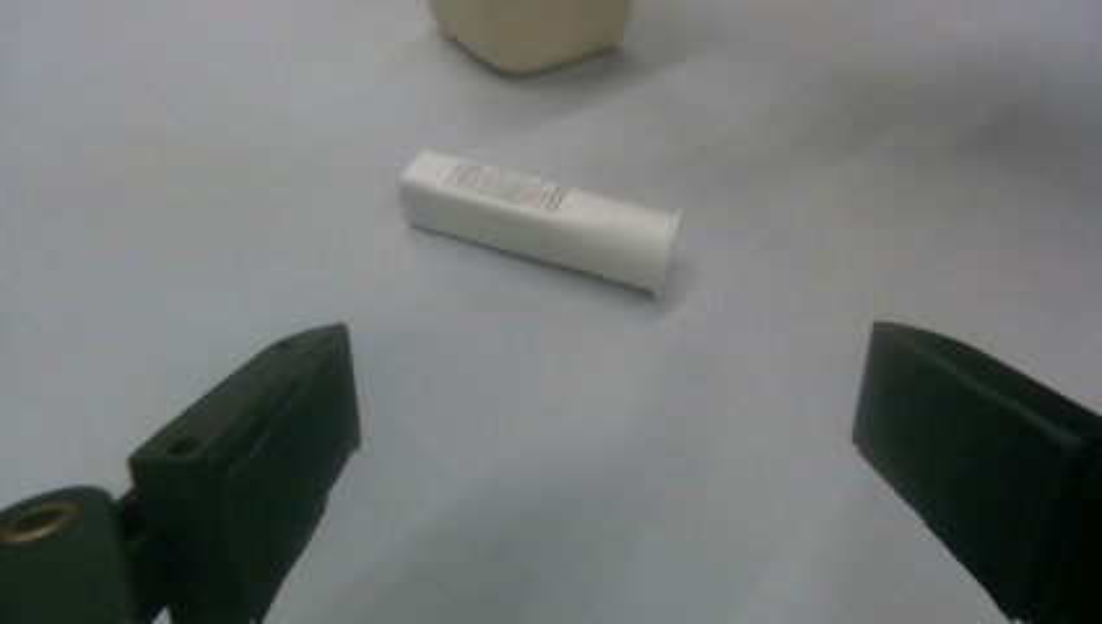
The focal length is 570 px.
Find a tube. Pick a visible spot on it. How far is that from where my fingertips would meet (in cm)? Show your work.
Where the fingertips would meet: at (599, 349), depth ≈ 11.4 cm
Tube: at (539, 219), depth ≈ 17.1 cm
Forward = object depth - fingertip depth = 17.1 - 11.4 = 5.7 cm
Right of the fingertips ≈ -1.3 cm
Down from the fingertips ≈ -3.5 cm
Total distance = sqrt(forward^2 + right^2 + down^2) = sqrt(5.7^2 + (-1.3)^2 + (-3.5)^2) = 6.8 cm
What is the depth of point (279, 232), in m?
0.187
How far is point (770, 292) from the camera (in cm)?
18.4
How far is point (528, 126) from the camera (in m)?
0.237
